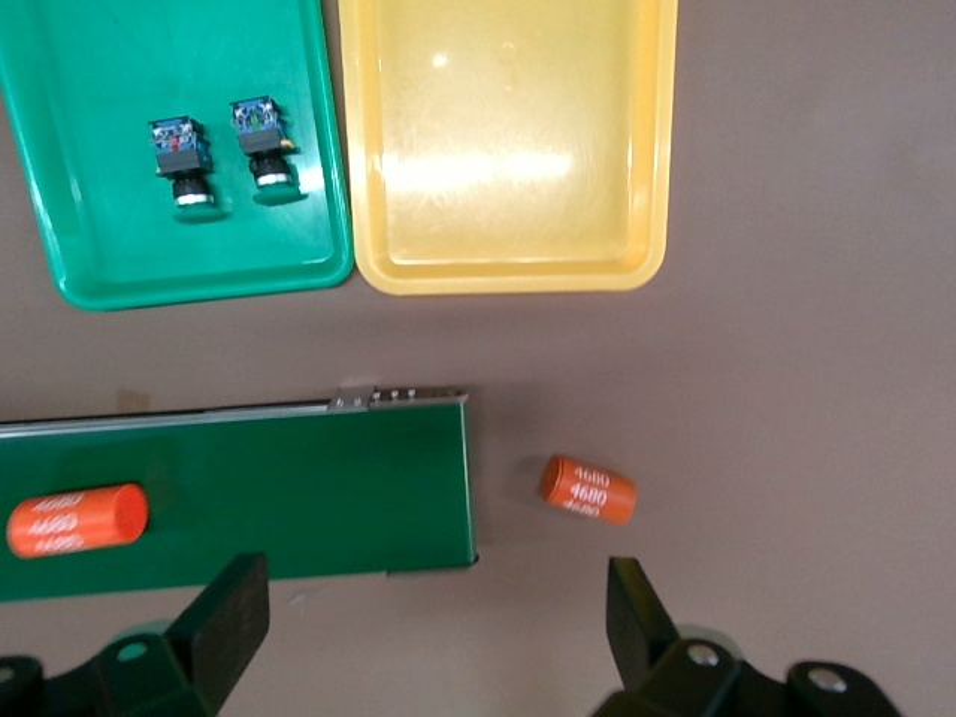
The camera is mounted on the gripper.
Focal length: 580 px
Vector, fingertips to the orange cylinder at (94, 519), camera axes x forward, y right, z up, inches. [11.5, -11.7, -2.6]
